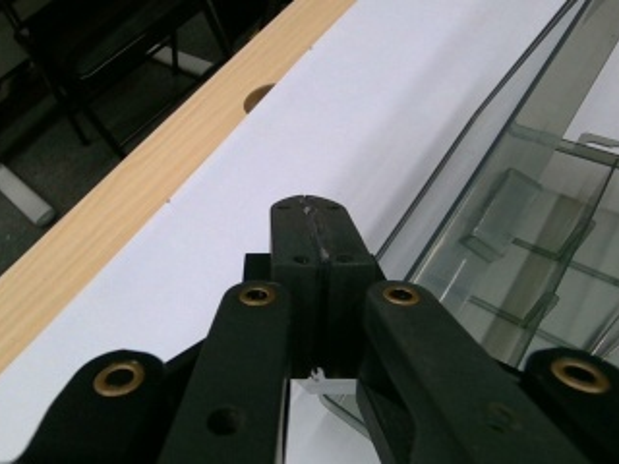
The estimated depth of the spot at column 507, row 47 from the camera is 36.1 centimetres.
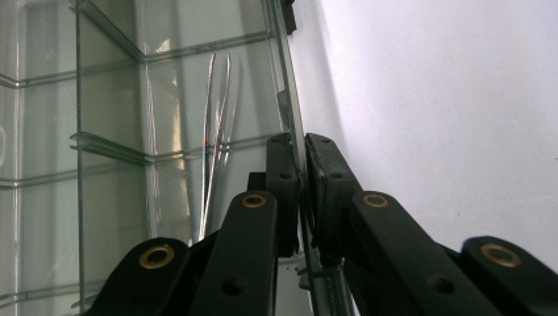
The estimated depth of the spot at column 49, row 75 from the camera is 13.8 centimetres.
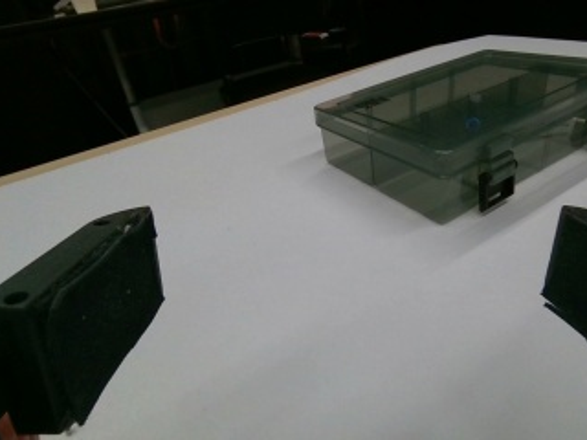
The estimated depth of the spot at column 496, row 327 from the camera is 16.4 centimetres.
